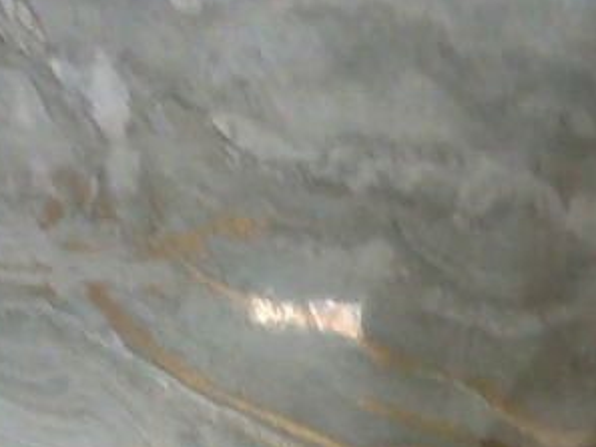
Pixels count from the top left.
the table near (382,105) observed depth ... 81 millimeters
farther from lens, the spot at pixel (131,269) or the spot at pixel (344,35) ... the spot at pixel (131,269)
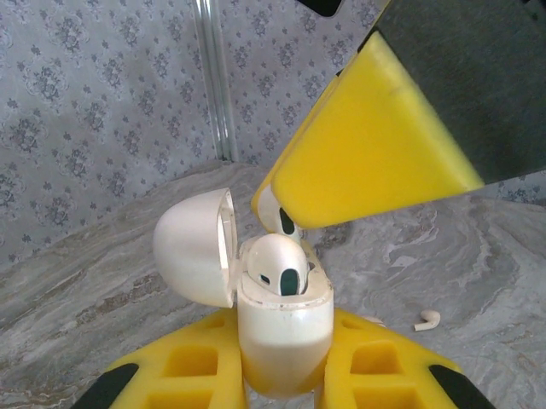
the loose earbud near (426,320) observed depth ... 339 millimeters
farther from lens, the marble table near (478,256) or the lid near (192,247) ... the marble table
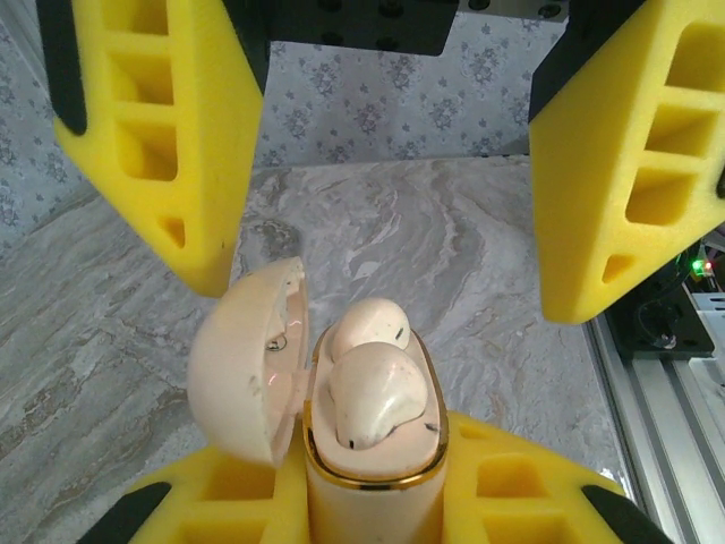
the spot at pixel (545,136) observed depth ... 112 millimeters
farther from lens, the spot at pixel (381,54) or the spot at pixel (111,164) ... the spot at pixel (381,54)
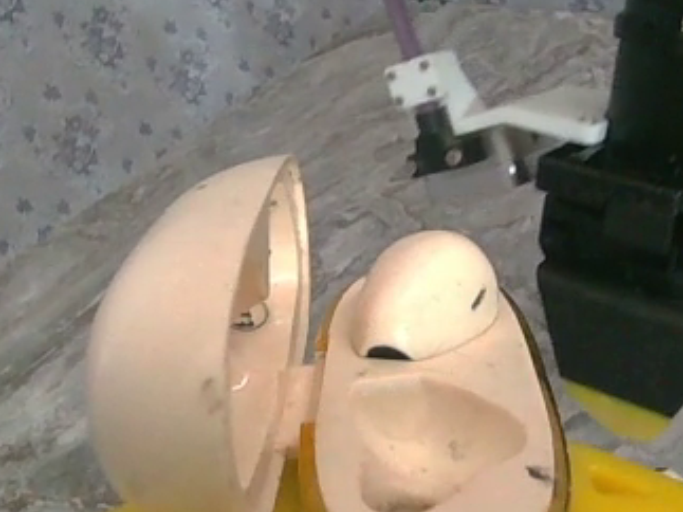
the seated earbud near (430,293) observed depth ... 85 millimeters
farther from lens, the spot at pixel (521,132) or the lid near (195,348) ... the spot at pixel (521,132)
